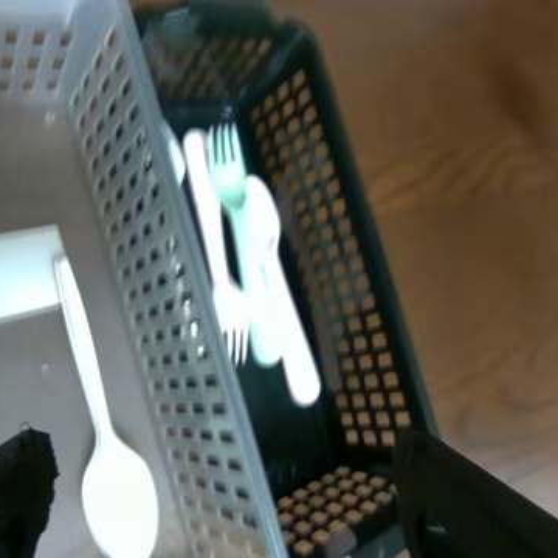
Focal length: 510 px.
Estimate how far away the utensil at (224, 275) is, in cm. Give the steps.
Physical span ≈ 15.3 cm
Edges: (188, 132), (245, 359)
Span in pixels = √((245 − 188)² + (359 − 132)²) = 234 px
Distance from the camera = focal length × physical span ÷ span in pixels = 510 × 15.3 ÷ 234 = 33.3 cm
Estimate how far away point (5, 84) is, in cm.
27.0
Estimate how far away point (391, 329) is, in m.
0.293
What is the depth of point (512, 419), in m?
0.470
